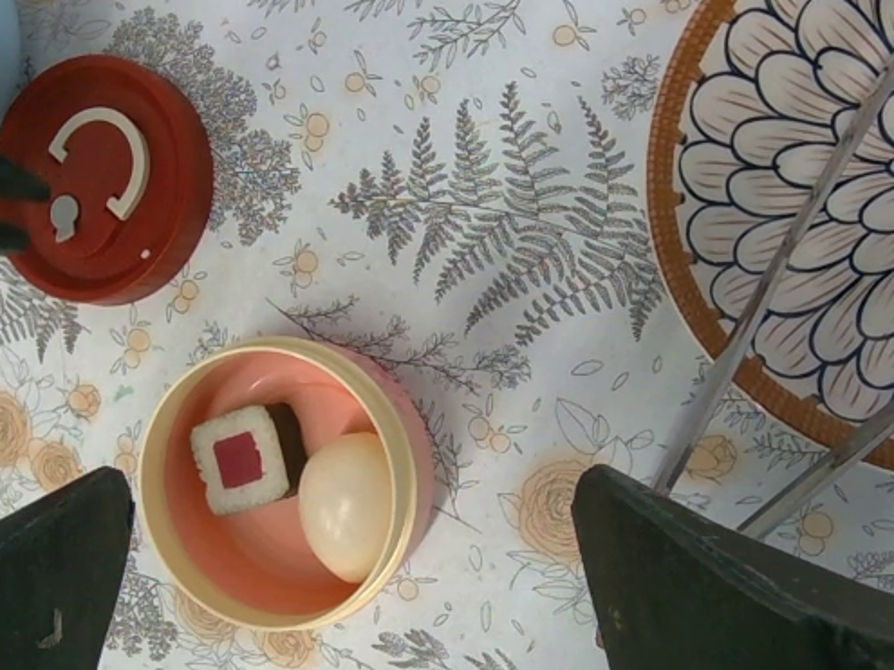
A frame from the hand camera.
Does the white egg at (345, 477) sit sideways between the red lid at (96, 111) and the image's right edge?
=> Yes
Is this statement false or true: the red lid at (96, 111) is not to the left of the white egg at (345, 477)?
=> False
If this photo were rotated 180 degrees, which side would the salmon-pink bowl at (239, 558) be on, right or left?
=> Right
